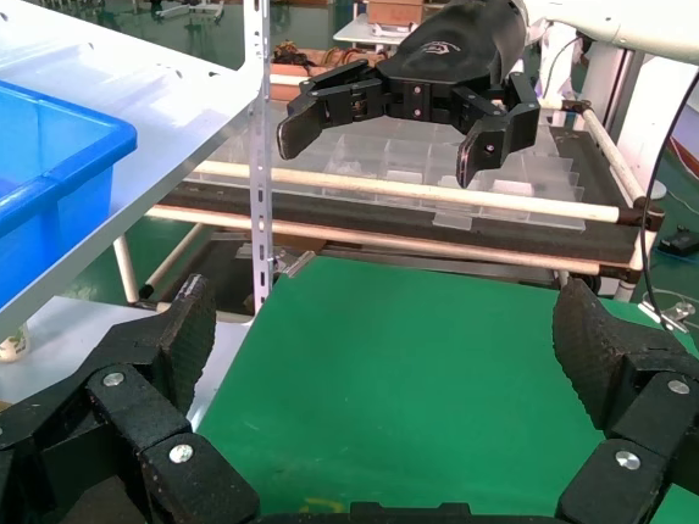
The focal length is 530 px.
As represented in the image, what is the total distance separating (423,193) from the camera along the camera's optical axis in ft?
3.257

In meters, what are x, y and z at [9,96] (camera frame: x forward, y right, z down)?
(0.388, -0.247, -0.120)

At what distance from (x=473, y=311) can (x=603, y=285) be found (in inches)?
14.21

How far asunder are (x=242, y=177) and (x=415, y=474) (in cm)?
70.6

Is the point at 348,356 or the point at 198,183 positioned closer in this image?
the point at 348,356

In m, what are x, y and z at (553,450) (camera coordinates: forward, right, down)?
(0.599, 0.233, 0.216)

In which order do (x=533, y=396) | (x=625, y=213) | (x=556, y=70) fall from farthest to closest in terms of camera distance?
1. (x=556, y=70)
2. (x=625, y=213)
3. (x=533, y=396)

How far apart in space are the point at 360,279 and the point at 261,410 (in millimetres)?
293

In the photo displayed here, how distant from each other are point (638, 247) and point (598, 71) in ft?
3.792

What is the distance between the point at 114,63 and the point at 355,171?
1.797 feet

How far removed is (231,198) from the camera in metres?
1.067

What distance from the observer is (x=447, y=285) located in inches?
33.30

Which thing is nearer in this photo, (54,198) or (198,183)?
(54,198)

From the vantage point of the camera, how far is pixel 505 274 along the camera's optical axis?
1043 millimetres

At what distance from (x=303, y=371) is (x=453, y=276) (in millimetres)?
321

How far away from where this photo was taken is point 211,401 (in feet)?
2.156

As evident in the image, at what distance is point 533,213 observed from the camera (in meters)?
1.017

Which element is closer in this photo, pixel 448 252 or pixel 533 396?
pixel 533 396

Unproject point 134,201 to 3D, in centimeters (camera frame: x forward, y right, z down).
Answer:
(40.9, -16.4, -4.6)

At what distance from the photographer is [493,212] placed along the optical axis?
1.041 metres

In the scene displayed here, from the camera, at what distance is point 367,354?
0.708m

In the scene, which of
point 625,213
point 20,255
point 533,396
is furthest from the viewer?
point 625,213

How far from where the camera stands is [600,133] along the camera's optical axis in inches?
49.03
